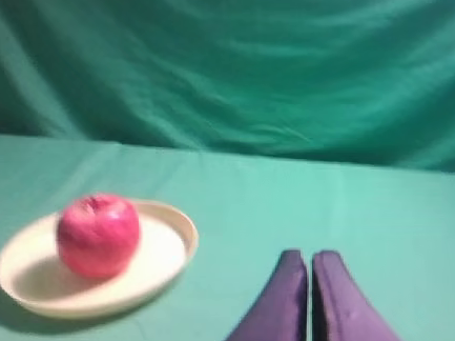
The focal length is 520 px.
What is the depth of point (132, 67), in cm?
79.0
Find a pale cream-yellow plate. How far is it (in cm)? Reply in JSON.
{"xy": [34, 284], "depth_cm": 49.5}
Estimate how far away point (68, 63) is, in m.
0.804
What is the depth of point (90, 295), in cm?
48.5
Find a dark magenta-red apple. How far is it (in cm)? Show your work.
Position in the image: (98, 235)
Endpoints: (98, 195), (98, 280)
Span in pixels = 280 − 195 = 85 px
Actual span ≈ 8.1 cm
Depth = focal length × actual span / span in pixels = 520 × 8.1 / 85 = 49.6 cm
